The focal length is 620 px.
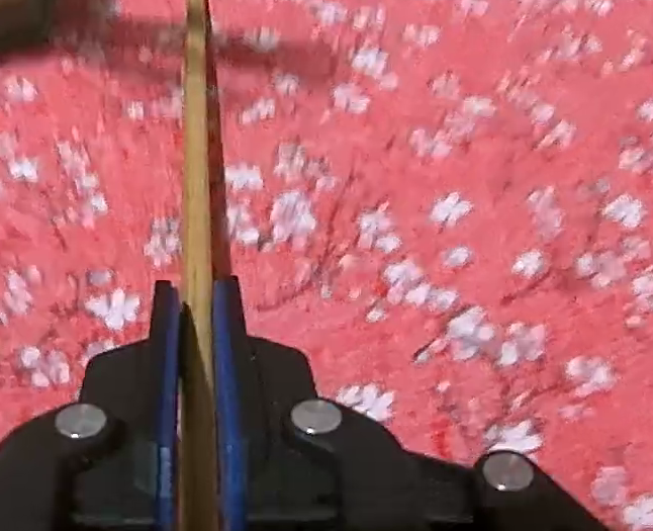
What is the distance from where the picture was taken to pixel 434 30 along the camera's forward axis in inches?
8.44

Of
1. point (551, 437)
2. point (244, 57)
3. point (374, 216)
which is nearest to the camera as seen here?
point (551, 437)

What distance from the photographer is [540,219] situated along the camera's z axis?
0.170 meters

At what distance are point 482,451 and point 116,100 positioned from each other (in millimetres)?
153

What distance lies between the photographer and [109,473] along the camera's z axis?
2.78 inches

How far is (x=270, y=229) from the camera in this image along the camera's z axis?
0.167 meters

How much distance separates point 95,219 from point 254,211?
45mm

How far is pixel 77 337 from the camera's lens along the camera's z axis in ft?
0.481

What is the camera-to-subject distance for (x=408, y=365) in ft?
0.484

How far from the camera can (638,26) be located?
22.3 cm

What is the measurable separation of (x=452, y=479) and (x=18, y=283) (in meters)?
0.128

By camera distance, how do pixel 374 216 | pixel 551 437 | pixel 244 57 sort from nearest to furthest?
pixel 551 437, pixel 374 216, pixel 244 57

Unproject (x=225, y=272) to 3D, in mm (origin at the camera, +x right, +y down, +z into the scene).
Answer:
(-26, 2, 158)

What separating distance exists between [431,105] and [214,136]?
0.229 ft

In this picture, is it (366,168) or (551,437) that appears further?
(366,168)

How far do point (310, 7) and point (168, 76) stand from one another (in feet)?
0.207

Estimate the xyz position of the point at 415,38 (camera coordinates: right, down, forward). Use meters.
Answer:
(0.034, -0.079, 0.212)

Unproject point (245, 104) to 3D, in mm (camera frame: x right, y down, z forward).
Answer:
(-25, -51, 191)

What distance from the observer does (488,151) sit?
18.4cm

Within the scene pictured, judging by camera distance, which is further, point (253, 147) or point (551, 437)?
point (253, 147)

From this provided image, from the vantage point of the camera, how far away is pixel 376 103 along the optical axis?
0.193 meters

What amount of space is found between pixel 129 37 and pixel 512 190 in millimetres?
145

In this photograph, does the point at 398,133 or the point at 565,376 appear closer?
the point at 565,376
